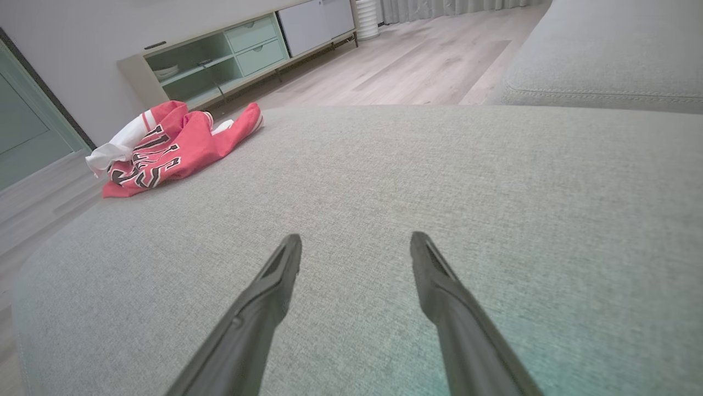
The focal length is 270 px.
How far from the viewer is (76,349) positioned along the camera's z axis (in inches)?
7.53

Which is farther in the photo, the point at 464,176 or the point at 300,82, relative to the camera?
the point at 300,82

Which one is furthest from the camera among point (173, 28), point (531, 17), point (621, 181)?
point (531, 17)

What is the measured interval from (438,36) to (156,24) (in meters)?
2.126

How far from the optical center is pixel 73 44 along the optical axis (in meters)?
1.390

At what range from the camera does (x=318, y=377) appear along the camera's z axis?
0.126 m

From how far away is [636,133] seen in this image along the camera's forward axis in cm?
20.0

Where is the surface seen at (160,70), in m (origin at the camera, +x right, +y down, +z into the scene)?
(-1.141, -0.888, 1.561)

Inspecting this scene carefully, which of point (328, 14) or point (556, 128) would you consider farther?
point (328, 14)

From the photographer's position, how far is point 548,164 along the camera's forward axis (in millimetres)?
187

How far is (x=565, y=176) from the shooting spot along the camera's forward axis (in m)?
0.173

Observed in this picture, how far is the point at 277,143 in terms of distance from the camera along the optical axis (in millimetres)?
338

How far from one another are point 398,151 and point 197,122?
11.04 inches

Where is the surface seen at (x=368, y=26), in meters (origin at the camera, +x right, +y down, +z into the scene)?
(0.171, -2.071, 2.854)

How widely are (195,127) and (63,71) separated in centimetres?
187.2

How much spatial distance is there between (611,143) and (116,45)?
230.6 cm

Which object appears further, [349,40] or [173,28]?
[349,40]

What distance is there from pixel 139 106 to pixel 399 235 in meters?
2.224

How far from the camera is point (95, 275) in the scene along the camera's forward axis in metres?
0.244

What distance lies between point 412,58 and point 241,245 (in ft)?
7.148

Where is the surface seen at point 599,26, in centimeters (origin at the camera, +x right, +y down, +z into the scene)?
(46.0, -36.1, 47.3)

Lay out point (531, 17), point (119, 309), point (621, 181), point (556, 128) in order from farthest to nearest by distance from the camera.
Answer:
point (531, 17) > point (556, 128) > point (119, 309) > point (621, 181)

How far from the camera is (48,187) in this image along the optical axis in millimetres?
1682
